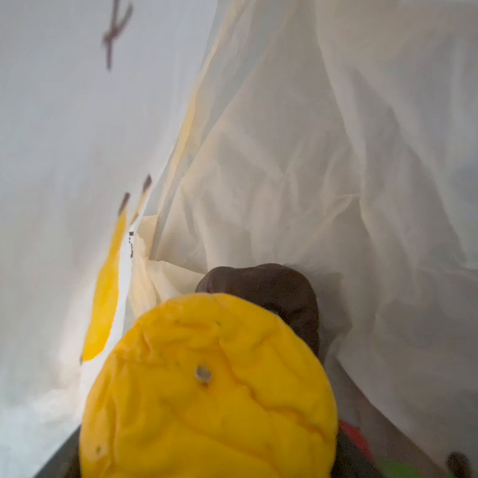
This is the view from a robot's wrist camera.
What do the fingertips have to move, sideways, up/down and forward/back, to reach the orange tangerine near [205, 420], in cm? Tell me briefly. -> About 0.2 centimetres left, 2.7 centimetres up and 1.4 centimetres back.
